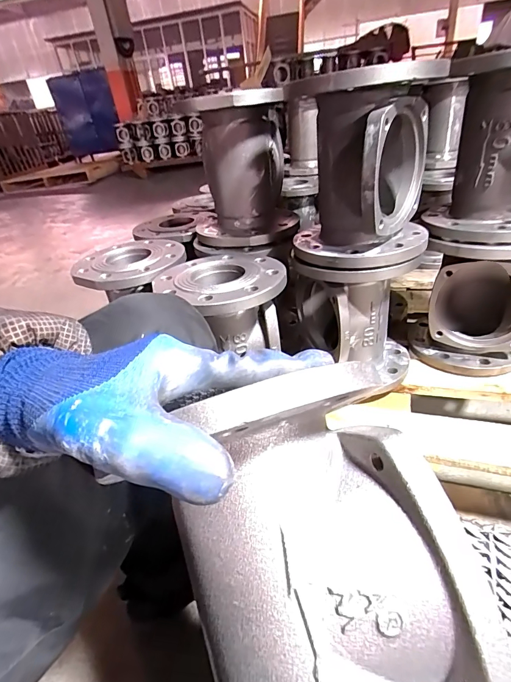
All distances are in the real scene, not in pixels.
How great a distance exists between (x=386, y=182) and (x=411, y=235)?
0.088m

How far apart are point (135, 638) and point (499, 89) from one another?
85.3 centimetres

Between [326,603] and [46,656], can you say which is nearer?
[326,603]

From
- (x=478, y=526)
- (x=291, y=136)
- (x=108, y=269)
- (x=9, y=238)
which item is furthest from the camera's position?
(x=9, y=238)

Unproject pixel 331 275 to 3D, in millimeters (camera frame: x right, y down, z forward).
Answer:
(105, -90, 512)

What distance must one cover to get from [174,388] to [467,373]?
1.921 ft

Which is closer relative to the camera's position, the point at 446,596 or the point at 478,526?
the point at 446,596

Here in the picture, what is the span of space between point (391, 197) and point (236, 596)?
0.534 m

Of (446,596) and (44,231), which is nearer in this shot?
(446,596)

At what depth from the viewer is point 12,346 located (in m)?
0.216

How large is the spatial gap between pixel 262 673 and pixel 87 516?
0.150 metres

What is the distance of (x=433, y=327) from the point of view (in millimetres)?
641

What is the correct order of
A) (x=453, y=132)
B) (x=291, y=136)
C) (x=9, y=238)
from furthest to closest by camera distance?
(x=9, y=238) → (x=291, y=136) → (x=453, y=132)

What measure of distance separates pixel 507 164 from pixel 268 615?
57.8cm

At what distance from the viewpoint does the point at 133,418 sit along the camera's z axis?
0.158 meters

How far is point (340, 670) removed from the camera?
0.172 meters

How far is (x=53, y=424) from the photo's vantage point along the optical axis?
16.7 centimetres

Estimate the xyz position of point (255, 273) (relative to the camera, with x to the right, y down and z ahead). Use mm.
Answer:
(0, -96, 528)

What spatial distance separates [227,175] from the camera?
1.967 feet

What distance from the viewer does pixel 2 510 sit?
0.247 meters

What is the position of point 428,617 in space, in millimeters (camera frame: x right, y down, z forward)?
(82, 130, 175)

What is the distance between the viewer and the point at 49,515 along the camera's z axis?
253 mm

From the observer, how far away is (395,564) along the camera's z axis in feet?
0.598
